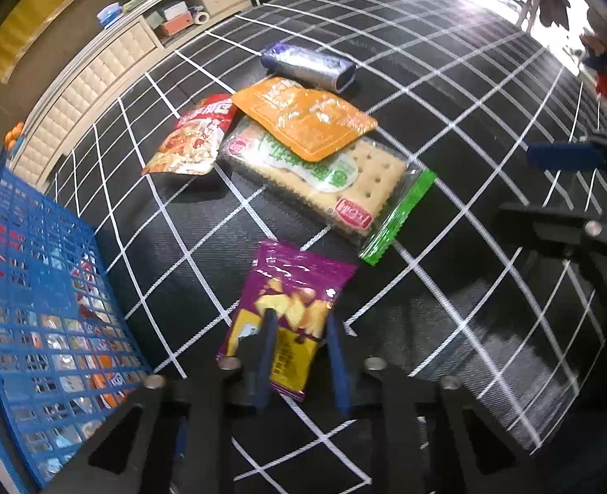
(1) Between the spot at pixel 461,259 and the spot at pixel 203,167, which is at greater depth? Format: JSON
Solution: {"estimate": "spot at pixel 203,167"}
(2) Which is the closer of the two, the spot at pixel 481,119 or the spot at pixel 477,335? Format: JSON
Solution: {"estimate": "spot at pixel 477,335"}
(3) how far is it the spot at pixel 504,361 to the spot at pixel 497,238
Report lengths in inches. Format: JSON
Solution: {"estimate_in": 3.0}
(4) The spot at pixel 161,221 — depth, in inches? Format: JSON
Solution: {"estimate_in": 6.3}
